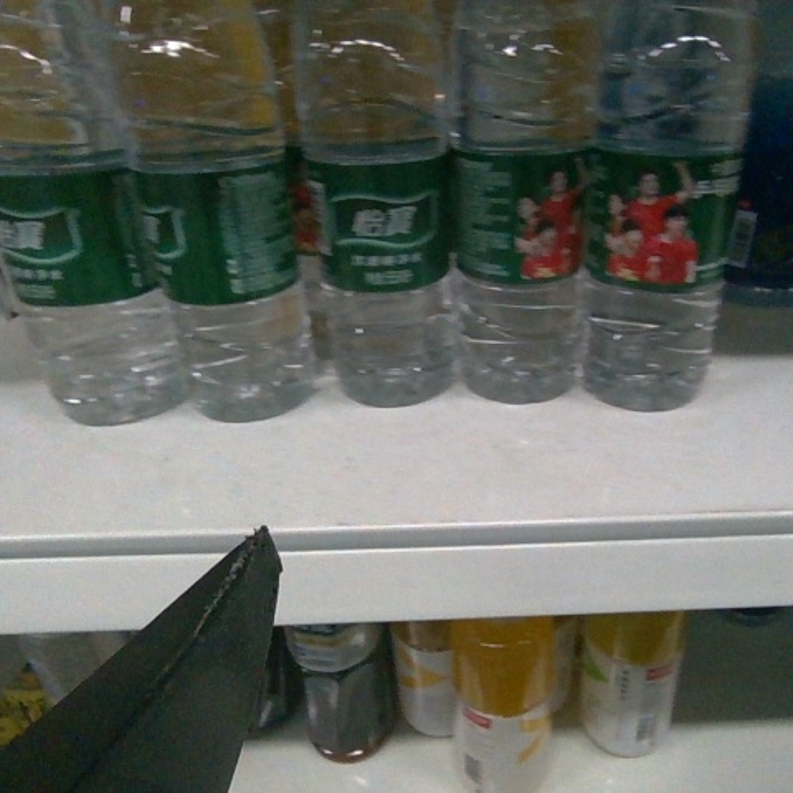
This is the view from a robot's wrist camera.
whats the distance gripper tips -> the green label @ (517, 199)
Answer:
20.7 centimeters
